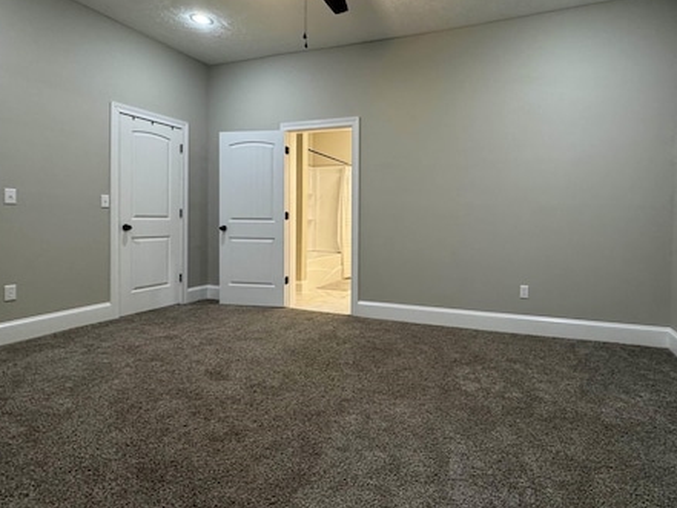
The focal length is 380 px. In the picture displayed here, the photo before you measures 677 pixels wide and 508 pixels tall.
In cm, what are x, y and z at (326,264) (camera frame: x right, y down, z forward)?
(-13, 14, 642)

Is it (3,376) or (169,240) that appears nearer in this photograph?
(3,376)

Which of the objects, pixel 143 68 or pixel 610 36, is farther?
pixel 143 68

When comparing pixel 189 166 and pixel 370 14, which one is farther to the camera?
pixel 189 166

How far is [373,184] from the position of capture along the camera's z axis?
12.9ft

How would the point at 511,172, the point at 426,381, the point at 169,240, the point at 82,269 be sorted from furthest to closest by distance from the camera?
the point at 169,240 → the point at 82,269 → the point at 511,172 → the point at 426,381

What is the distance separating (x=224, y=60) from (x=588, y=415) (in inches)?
197

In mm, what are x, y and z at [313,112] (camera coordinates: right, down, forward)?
(-232, -1590, 4199)

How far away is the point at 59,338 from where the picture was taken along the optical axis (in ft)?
11.7

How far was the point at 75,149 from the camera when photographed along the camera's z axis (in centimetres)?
375

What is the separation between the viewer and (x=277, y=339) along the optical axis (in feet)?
11.1

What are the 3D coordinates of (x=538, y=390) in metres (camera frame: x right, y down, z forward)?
(1.23, 0.82, 2.22)

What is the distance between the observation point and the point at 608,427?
1771 millimetres

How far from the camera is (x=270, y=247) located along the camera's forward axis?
4583 mm

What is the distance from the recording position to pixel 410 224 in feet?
12.4

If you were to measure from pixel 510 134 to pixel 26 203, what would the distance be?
4130 mm

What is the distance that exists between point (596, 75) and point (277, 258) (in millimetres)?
3681

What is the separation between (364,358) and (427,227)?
1498 millimetres

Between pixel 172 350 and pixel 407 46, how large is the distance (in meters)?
3.45

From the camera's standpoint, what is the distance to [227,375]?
2673 millimetres

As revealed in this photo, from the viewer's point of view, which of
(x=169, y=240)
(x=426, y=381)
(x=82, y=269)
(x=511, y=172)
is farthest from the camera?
(x=169, y=240)

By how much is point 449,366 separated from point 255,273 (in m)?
2.71

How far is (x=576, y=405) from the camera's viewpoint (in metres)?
2.00
